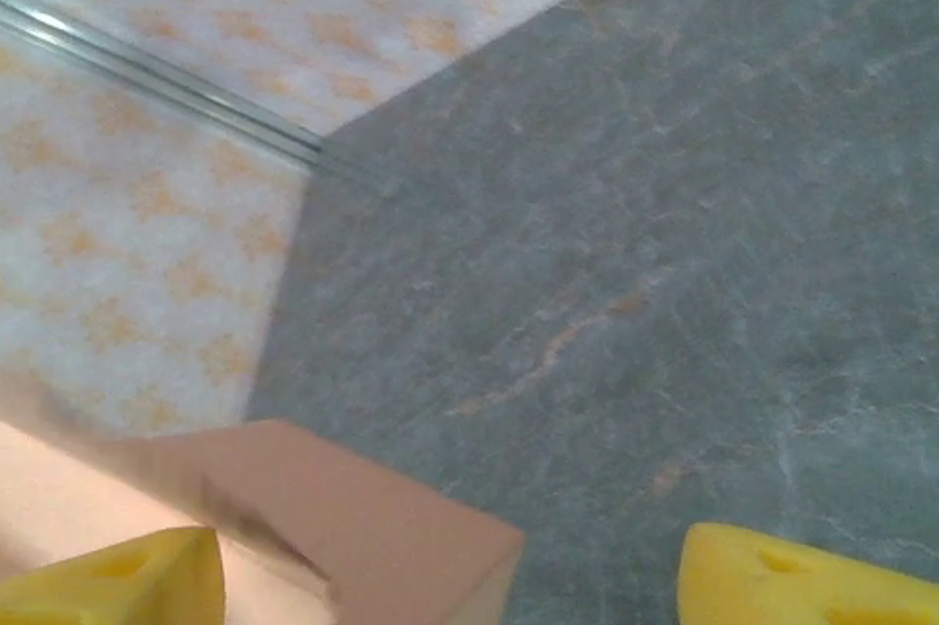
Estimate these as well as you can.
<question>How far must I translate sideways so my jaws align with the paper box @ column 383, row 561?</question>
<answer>17 mm left.</answer>
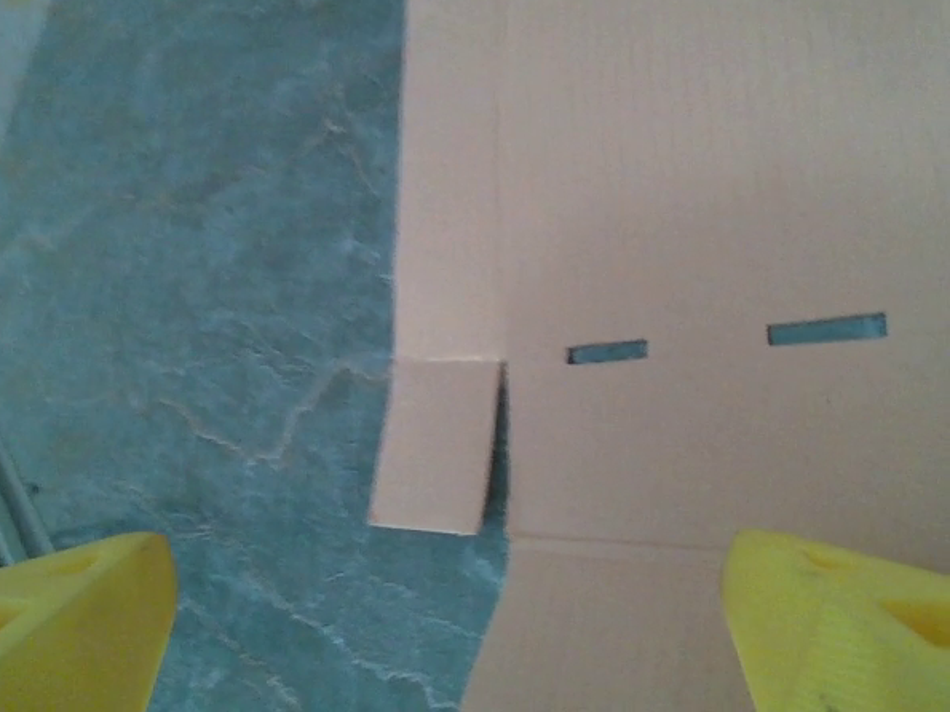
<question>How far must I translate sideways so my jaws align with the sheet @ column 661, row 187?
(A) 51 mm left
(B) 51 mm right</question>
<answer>B</answer>
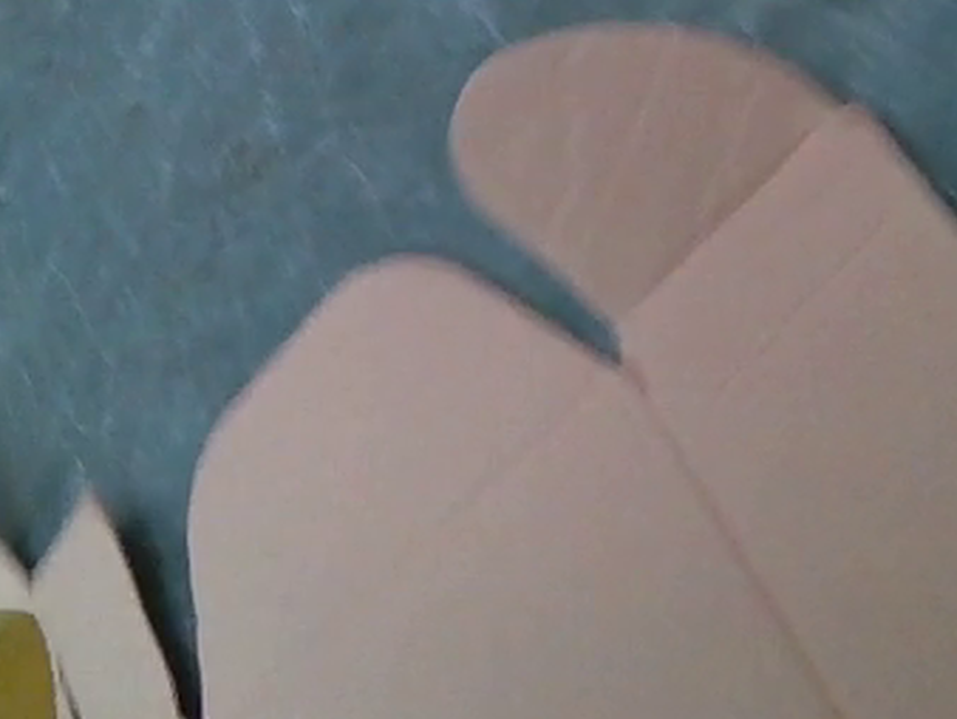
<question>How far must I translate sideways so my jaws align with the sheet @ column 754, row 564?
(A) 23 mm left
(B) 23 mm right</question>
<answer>B</answer>
